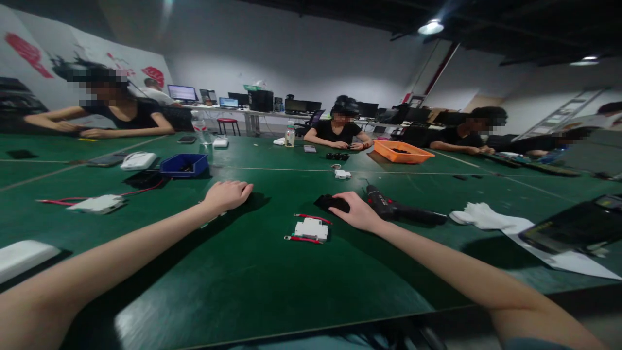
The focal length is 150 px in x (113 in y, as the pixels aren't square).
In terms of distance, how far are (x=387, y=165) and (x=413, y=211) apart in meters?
0.536

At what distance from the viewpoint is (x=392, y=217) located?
1.358ft

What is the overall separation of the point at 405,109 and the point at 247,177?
3.788m

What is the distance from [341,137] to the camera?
4.548 feet

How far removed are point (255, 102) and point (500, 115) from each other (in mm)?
3309

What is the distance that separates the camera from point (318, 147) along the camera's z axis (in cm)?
103.6

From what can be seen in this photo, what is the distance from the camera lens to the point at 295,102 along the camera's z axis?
3395 mm

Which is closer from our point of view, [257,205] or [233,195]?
[233,195]

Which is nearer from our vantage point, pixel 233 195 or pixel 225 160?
pixel 233 195

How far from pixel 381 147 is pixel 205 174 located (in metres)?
1.054

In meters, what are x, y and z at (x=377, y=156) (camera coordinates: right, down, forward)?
(0.471, -0.188, 1.032)

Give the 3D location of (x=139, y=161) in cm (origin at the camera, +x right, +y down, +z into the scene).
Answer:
(-65.7, -8.3, 58.8)

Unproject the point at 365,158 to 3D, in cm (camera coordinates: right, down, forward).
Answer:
(36.1, -16.1, 96.5)

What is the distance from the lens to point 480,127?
142.7cm

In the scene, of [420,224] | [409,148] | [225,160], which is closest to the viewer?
[420,224]

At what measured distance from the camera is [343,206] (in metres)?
0.395

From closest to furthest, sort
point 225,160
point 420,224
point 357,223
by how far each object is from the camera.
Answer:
point 357,223
point 420,224
point 225,160

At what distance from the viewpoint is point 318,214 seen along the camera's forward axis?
16.74 inches

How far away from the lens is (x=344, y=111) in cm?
109.8

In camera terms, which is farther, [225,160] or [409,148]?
[409,148]

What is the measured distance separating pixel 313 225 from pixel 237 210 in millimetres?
217

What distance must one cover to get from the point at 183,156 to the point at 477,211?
1077 millimetres

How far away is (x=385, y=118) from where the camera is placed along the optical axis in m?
3.240
